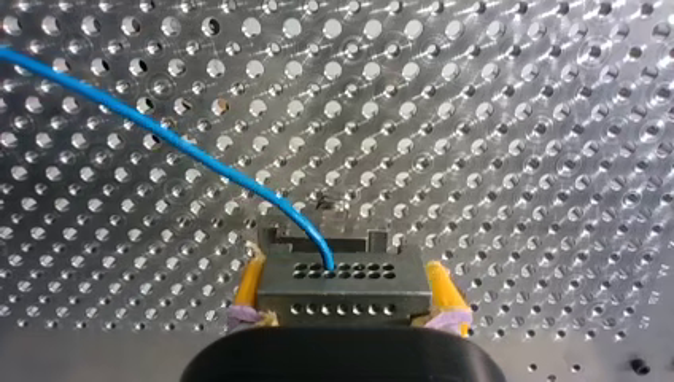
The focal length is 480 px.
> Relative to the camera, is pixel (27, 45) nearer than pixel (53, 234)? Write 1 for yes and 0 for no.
1
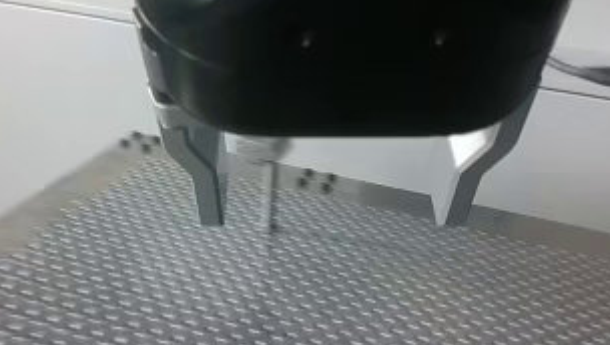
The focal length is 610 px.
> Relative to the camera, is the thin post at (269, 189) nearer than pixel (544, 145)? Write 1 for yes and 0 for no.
1
